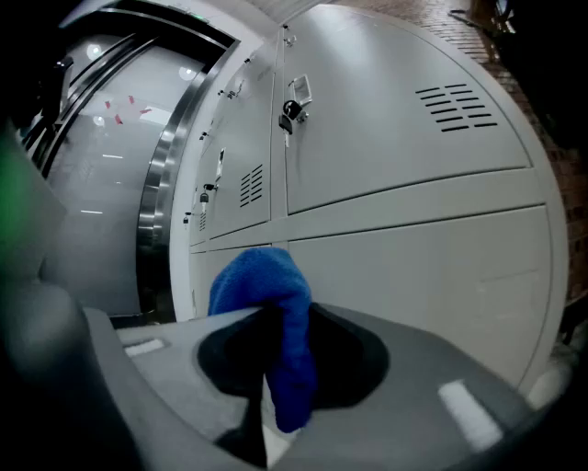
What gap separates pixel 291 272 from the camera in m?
0.092

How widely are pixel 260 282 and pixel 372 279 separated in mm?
88

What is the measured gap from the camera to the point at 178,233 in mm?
523

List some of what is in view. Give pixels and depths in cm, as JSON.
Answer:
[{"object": "blue terry cloth", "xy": [295, 345], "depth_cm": 8.9}]

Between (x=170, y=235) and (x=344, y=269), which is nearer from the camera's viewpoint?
(x=344, y=269)

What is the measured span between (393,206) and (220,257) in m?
0.318

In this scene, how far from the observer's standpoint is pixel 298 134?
0.168 metres

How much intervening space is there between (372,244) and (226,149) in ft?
1.428

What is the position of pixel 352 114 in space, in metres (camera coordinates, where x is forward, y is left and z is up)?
(0.120, -0.063, 0.134)

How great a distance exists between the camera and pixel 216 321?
63mm

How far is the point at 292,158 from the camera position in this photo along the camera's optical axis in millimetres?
171

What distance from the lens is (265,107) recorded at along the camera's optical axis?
23.5 centimetres

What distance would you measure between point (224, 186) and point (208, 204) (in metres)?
0.128

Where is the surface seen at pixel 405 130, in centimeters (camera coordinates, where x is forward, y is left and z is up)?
(8.8, -9.9, 9.4)

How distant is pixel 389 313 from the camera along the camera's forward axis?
0.091 m

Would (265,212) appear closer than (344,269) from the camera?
No

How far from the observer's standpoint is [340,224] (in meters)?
0.125

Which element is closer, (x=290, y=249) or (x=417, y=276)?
(x=417, y=276)
